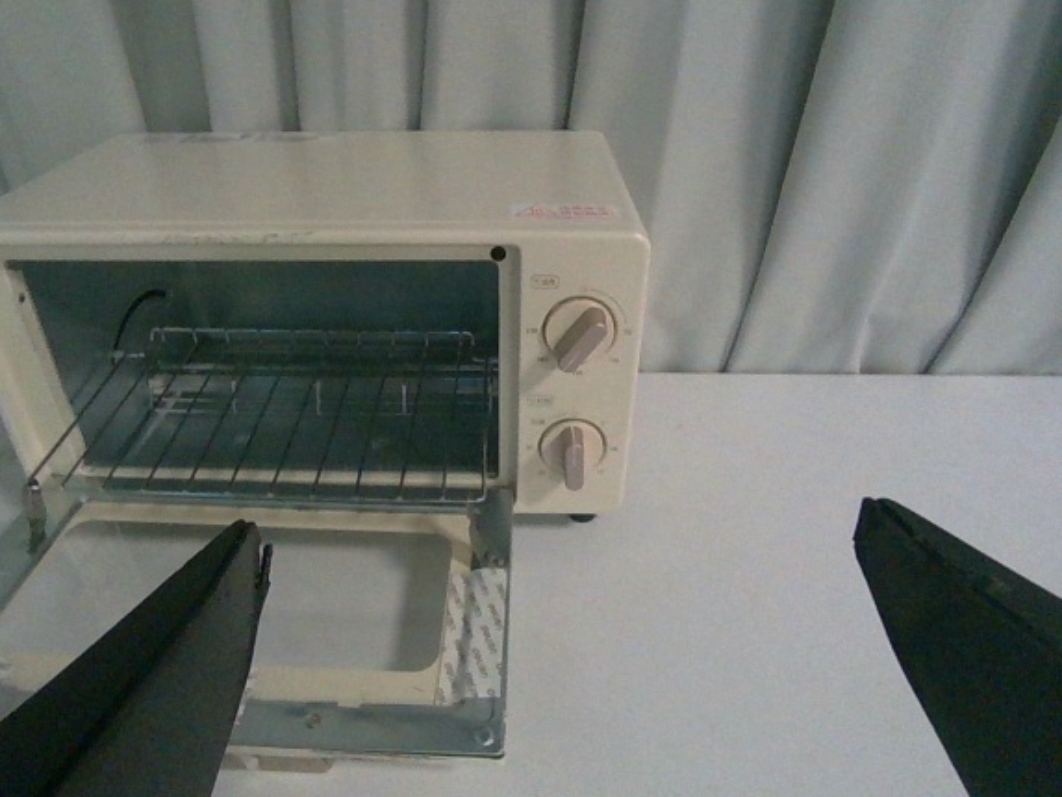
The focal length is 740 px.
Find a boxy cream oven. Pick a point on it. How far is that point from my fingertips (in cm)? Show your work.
Where the fingertips would meet: pixel (528, 526), depth ≈ 10.0 cm
Boxy cream oven: pixel (354, 343), depth ≈ 57.2 cm
Forward = object depth - fingertip depth = 57.2 - 10.0 = 47.2 cm
Right of the fingertips ≈ -9.7 cm
Down from the fingertips ≈ -3.6 cm
Straight-line distance = √(forward² + right² + down²) = √(47.2² + (-9.7)² + (-3.6)²) = 48.3 cm
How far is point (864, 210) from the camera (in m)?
0.538
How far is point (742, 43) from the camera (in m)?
0.488
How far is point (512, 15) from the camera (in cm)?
48.5
